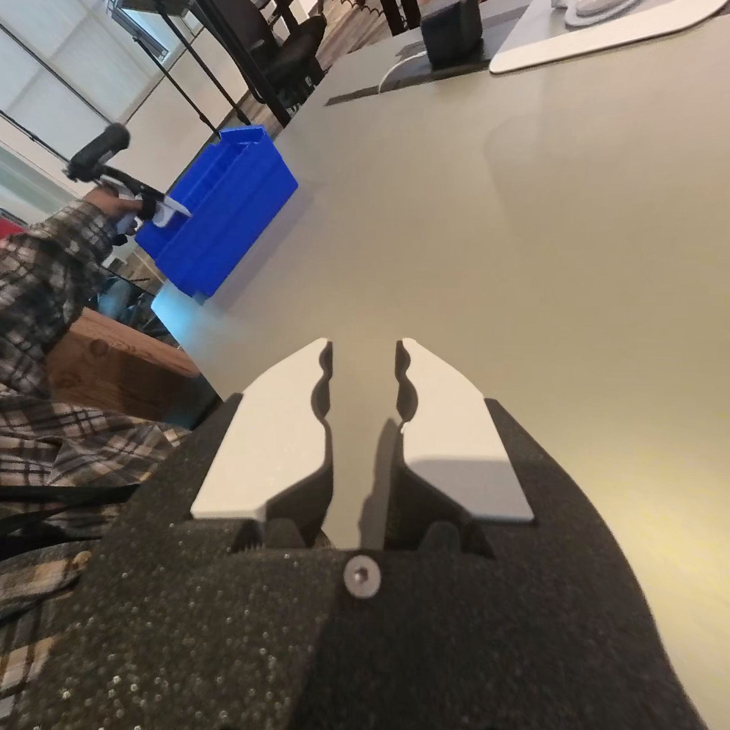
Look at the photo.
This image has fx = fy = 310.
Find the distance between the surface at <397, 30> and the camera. around 2063 mm
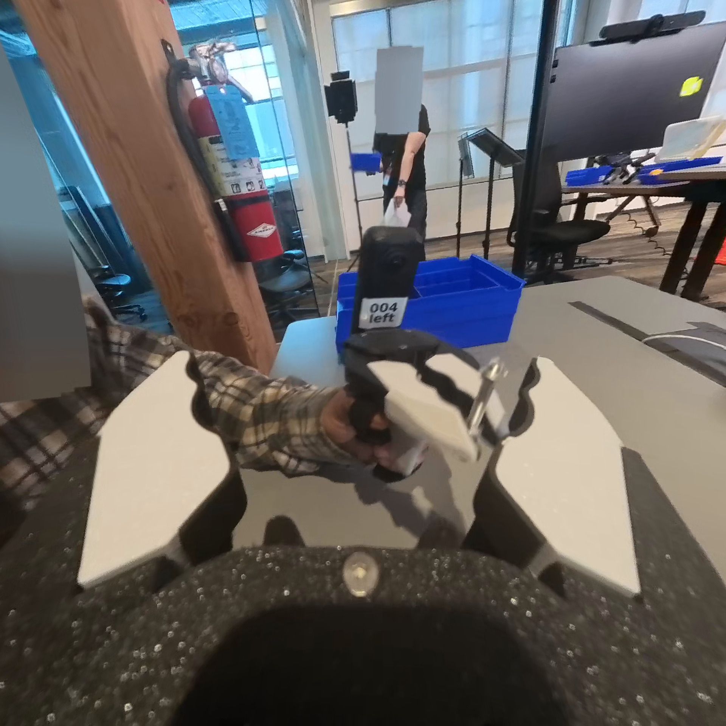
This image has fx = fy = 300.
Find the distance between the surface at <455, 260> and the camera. around 625 mm
